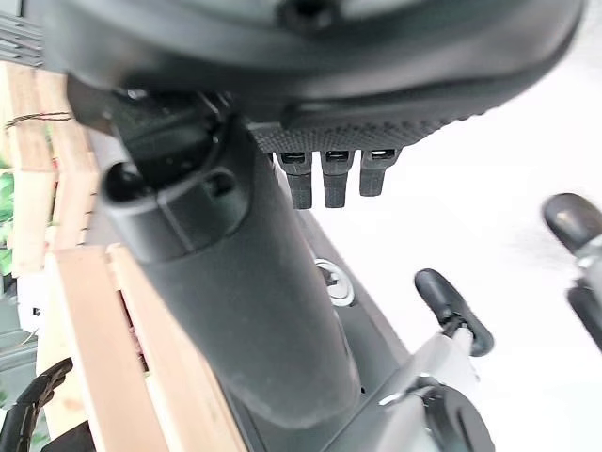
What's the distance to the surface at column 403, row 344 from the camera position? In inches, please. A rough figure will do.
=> 26 in
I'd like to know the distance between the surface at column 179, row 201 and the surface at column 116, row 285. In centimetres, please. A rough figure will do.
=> 45 cm
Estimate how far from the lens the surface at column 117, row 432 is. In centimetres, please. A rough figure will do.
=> 32 cm
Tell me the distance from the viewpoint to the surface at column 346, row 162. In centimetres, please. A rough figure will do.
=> 14 cm
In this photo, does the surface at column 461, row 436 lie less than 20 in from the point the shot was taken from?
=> yes
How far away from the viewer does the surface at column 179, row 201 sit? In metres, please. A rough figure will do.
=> 0.05 m
